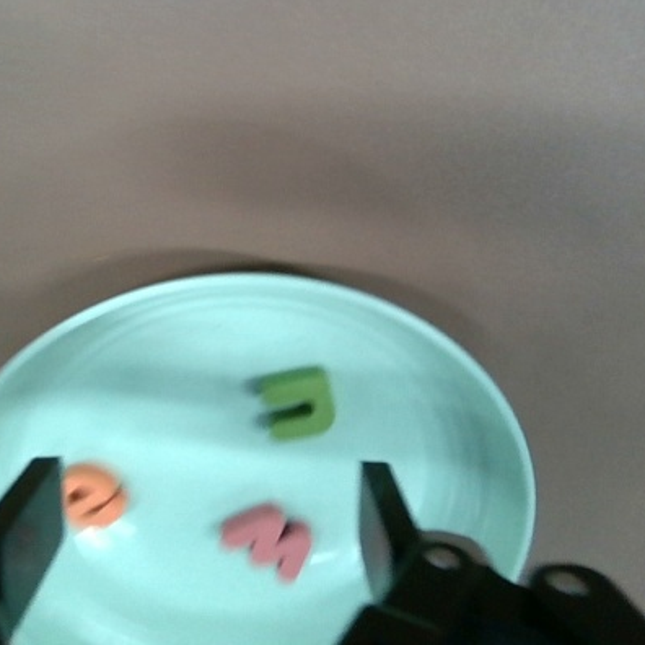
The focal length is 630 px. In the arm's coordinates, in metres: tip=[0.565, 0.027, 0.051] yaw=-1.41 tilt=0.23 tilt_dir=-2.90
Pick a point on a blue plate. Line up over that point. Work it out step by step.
Blue plate: pixel (139, 385)
Spot straight below the gripper: (220, 378)
Offset right in the picture: about -0.028 m
Offset up in the picture: about -0.002 m
Picture right, in the arm's axes = (cos(yaw), sin(yaw)) = (cos(-1.41), sin(-1.41)) = (0.160, -0.987)
Picture up, in the arm's axes = (-sin(yaw), cos(yaw)) = (0.987, 0.160)
Move = offset right * picture right + offset up * picture up = -0.028 * (0.160, -0.987) + (-0.002) * (0.987, 0.160) = (-0.006, 0.027) m
New position = tip + move = (0.565, 0.027) + (-0.006, 0.027) = (0.559, 0.054) m
Distance to move = sqrt((-0.006)^2 + 0.027^2) = 0.028 m
Lined up to begin with (within 0.02 m)? 0.028 >= 0.02, so no
